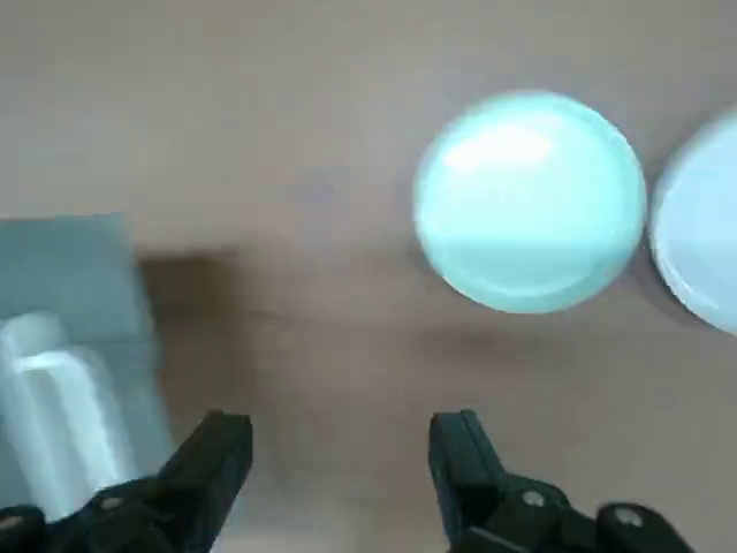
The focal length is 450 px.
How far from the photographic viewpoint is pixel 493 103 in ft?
1.276

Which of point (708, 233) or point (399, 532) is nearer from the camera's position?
point (708, 233)

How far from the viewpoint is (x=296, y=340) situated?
0.476 meters

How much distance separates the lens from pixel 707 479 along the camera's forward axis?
41.0 centimetres

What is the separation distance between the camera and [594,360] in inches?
16.20

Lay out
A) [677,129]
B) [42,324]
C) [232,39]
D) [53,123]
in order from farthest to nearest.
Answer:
[53,123]
[232,39]
[677,129]
[42,324]

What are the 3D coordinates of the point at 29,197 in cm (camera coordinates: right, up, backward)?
(-40.3, 9.9, -51.9)

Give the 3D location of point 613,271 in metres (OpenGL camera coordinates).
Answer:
(0.210, 0.009, -0.386)

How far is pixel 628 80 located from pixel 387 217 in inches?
9.11

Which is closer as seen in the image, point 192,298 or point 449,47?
point 449,47

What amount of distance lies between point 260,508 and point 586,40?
1.932 ft

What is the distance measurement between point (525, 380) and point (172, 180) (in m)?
0.418

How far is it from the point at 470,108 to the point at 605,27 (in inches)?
4.77

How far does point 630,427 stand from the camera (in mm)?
416

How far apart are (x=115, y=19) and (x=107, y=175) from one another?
159 millimetres

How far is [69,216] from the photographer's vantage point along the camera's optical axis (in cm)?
51.1

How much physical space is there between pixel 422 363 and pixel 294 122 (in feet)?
0.883

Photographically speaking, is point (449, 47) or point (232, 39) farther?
point (232, 39)

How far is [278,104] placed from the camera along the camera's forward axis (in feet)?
1.418

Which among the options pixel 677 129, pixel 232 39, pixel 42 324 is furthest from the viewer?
pixel 232 39

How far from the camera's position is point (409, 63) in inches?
15.68

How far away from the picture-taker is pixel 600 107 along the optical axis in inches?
14.62

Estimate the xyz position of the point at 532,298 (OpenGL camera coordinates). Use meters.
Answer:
(0.147, -0.016, -0.406)
